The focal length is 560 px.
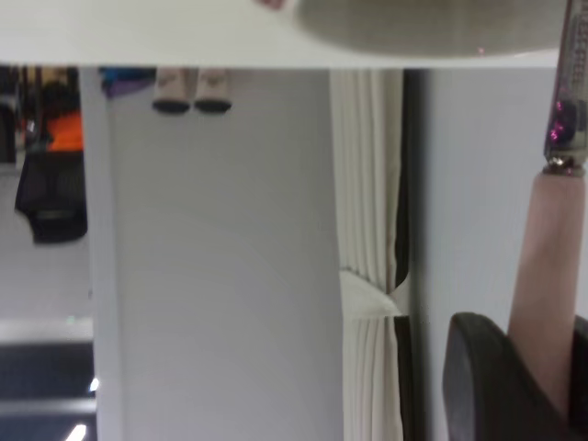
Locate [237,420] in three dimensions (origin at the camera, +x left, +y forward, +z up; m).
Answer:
(0.157, 1.424, -0.487)

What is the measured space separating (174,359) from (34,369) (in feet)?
8.202

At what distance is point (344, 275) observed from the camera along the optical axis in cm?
119.0

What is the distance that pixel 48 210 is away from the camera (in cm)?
298.9

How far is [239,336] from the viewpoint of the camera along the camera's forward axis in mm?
1413

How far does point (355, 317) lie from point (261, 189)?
1.343 feet

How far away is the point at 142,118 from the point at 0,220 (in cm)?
245.8

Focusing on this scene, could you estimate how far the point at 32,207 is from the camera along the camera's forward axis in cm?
298.6

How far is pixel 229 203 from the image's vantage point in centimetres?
139.4

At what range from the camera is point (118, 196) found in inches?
55.52

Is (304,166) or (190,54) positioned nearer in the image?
(190,54)

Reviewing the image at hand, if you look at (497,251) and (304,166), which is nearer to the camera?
(497,251)

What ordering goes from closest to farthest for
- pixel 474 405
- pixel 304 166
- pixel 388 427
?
pixel 474 405 → pixel 388 427 → pixel 304 166

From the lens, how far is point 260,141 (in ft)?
4.523

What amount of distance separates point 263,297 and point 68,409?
8.740 feet

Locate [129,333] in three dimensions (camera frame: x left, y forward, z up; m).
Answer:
(0.432, 1.429, -0.270)

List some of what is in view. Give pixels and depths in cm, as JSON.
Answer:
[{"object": "pink handle", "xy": [547, 277], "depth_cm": 11.0}]

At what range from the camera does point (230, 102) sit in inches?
53.05
